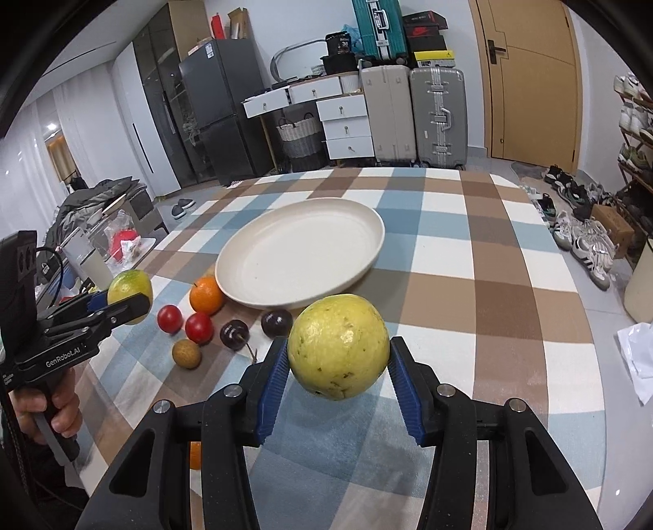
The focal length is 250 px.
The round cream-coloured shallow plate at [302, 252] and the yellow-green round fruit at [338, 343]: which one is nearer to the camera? yellow-green round fruit
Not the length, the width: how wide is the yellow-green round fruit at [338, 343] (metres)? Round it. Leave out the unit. 0.05
